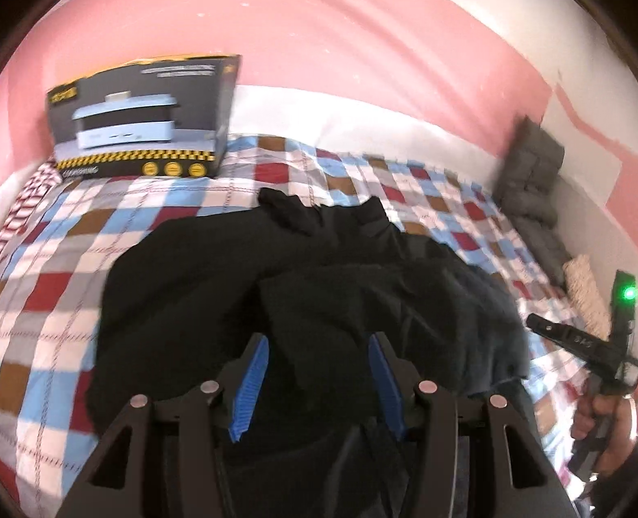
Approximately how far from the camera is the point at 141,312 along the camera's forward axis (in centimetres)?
16.7

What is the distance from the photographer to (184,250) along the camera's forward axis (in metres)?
0.241

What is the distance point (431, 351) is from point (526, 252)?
0.748 metres

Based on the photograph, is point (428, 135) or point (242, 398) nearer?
point (242, 398)

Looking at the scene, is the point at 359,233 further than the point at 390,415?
Yes

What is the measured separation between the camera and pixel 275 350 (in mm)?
176

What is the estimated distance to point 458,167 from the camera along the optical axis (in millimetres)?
748

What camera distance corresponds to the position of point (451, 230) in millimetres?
541

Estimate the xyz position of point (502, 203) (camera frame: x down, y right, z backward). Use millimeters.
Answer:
(-226, 713, -765)

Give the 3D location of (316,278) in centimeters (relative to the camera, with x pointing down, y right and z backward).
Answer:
(1.8, -0.3, -22.3)

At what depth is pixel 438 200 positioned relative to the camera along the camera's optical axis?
634mm

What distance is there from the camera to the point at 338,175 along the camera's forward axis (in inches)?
21.57

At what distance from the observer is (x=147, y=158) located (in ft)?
1.225

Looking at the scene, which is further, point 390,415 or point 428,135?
point 428,135

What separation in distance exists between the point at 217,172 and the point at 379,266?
1.218 ft

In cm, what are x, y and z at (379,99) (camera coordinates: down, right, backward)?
(-43.7, 16.6, -56.5)

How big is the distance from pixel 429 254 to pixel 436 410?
333mm

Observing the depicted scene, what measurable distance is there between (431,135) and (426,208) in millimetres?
281

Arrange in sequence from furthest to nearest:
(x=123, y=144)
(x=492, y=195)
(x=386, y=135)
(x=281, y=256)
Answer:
1. (x=492, y=195)
2. (x=386, y=135)
3. (x=123, y=144)
4. (x=281, y=256)

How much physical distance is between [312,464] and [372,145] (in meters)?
0.735

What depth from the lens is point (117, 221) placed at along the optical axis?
29.8cm

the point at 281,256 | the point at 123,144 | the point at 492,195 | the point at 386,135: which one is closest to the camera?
the point at 281,256

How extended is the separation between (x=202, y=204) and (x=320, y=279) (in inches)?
10.79
